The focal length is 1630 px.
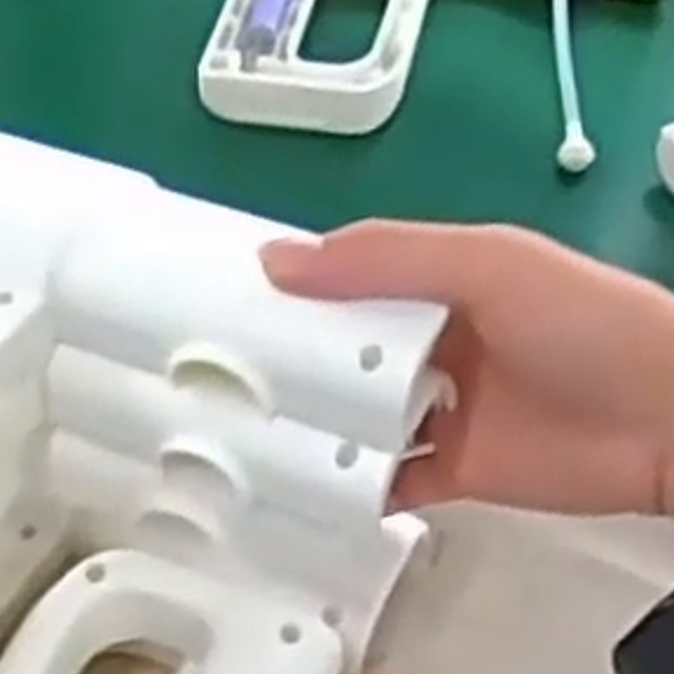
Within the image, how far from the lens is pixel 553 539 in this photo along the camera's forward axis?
21.87 inches

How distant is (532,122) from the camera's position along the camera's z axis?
724 mm

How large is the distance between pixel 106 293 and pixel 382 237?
0.258ft

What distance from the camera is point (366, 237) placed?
0.438m

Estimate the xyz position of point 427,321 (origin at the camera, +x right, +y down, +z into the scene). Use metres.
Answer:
(0.024, -0.004, 0.435)

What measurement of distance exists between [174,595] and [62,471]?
51 mm

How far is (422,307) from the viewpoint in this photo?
43.9 cm

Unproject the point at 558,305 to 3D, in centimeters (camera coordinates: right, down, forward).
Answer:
(5.8, -0.8, 43.8)

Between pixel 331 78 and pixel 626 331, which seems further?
pixel 331 78

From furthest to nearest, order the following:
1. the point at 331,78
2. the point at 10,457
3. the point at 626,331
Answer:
1. the point at 331,78
2. the point at 10,457
3. the point at 626,331

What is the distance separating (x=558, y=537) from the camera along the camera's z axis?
0.556 meters

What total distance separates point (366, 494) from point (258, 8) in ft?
1.141

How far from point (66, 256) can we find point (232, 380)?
61 mm

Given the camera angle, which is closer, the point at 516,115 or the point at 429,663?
the point at 429,663

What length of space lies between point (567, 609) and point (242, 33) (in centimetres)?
31.3

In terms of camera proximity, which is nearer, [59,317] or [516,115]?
[59,317]

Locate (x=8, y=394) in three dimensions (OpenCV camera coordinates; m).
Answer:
(-0.094, 0.016, 0.462)

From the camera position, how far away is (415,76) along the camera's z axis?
0.749 metres

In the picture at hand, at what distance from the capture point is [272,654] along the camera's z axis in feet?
1.556

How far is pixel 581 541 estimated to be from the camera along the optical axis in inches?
21.78

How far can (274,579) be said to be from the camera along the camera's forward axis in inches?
20.54

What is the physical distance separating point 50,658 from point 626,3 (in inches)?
18.60

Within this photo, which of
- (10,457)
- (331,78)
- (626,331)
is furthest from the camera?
(331,78)
